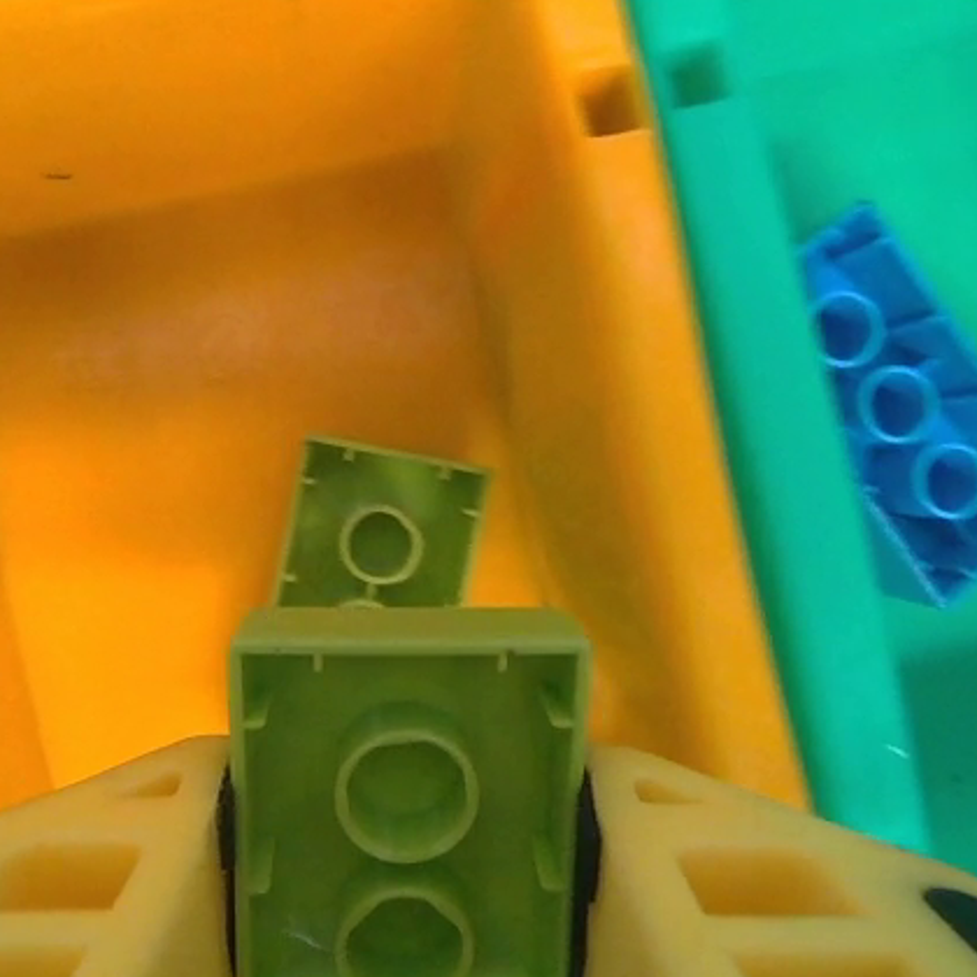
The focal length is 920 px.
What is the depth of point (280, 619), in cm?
8.5
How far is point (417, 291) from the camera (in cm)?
17.4
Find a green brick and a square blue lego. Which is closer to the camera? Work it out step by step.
Green brick: pixel (408, 740), depth ≈ 8.0 cm
Square blue lego: pixel (961, 485), depth ≈ 15.6 cm
Compare the depths: 8.0 < 15.6
Closer: green brick
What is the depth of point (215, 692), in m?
0.17
